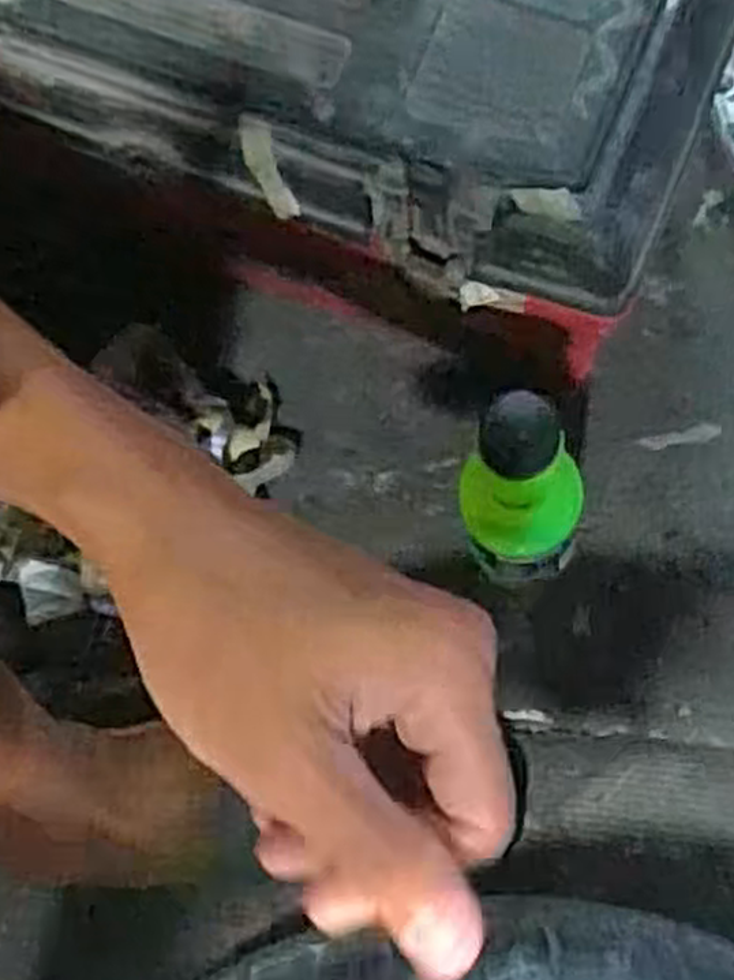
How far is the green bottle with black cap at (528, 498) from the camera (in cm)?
47.4
